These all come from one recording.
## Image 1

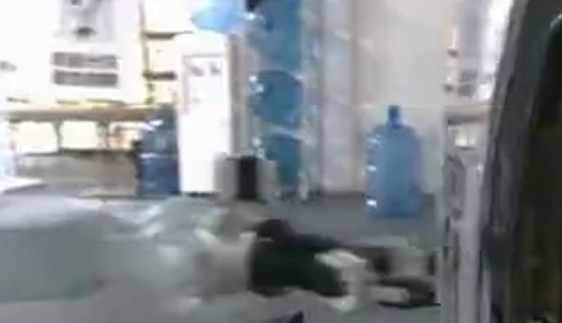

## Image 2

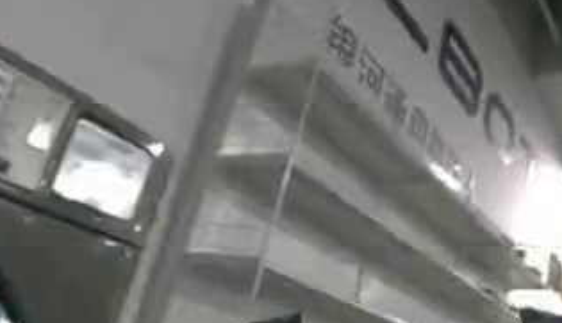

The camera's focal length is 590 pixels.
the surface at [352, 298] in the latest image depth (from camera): 2.55 metres
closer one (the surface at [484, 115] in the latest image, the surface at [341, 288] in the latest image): the surface at [341, 288] in the latest image
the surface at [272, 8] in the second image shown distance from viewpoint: 2.05 metres
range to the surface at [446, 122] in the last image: 3.36 metres
